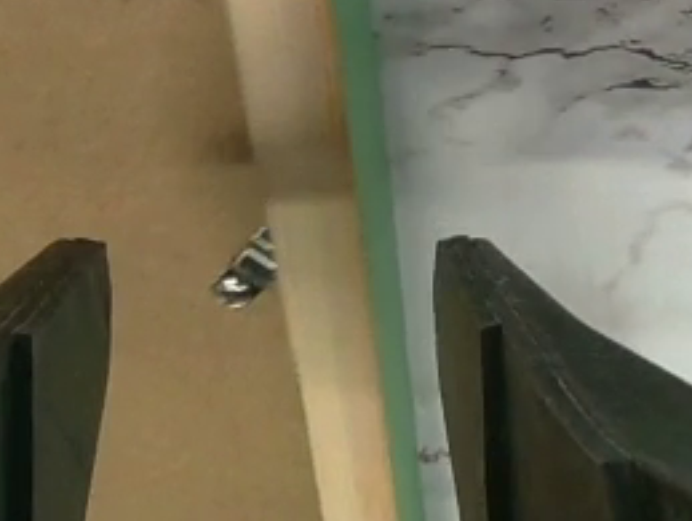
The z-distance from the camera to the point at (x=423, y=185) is 17.5 centimeters.
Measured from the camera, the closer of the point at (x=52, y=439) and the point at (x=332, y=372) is the point at (x=52, y=439).
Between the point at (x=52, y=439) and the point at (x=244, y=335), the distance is 7.7 centimeters.
